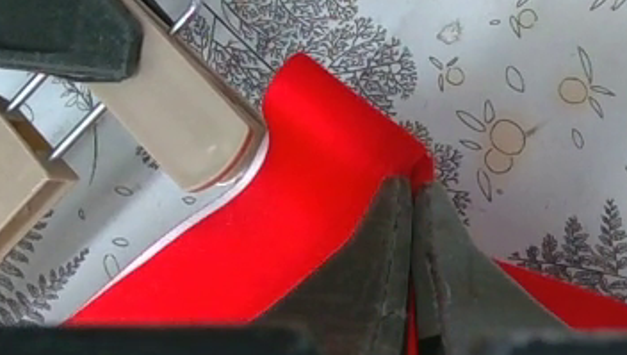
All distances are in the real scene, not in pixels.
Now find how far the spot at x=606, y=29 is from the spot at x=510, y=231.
approximately 68 millimeters
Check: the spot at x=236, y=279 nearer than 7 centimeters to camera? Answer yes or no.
no
